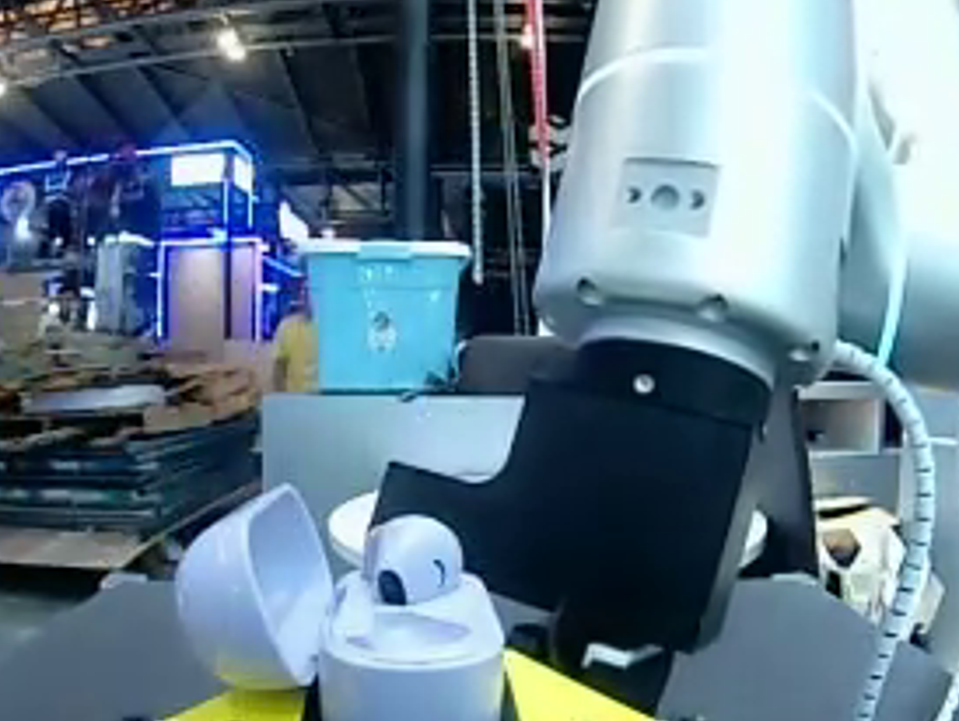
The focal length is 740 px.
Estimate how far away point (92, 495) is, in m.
2.84
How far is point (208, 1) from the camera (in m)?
5.16
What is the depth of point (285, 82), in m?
5.97
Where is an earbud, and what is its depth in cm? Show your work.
Location: (411, 554)
Edge pixels: (365, 560), (460, 560)
Apparent size = 460 - 365 = 95 px
Real size: about 1.3 cm
Distance = focal length * real size / apparent size = 740 * 1.3 / 95 = 10.1 cm
